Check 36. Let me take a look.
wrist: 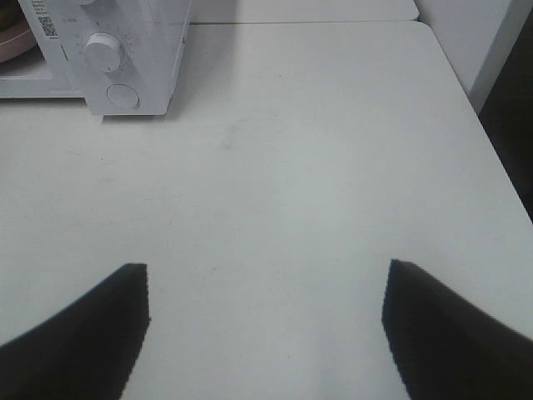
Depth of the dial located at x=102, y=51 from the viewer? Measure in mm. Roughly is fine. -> 439 mm.
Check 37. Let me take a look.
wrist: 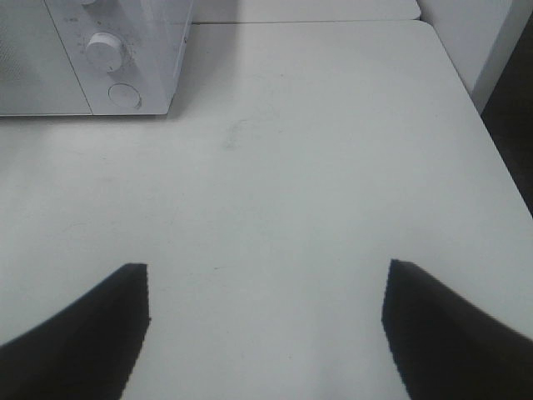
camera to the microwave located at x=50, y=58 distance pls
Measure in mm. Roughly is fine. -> 465 mm.
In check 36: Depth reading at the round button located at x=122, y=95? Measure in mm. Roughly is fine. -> 501 mm.
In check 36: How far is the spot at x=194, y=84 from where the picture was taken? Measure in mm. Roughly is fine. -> 597 mm.
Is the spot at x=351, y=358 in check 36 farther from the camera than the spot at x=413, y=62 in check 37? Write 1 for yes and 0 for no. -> 0
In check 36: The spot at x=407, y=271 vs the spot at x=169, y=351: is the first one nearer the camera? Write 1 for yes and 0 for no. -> 1
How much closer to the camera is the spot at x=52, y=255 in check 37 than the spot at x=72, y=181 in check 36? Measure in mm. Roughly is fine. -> 63 mm.
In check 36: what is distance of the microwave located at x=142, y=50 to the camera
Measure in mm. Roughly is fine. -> 457 mm.
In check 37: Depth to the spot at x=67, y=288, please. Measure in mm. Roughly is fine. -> 393 mm.
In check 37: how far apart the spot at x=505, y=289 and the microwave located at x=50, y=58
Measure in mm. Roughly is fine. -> 523 mm.
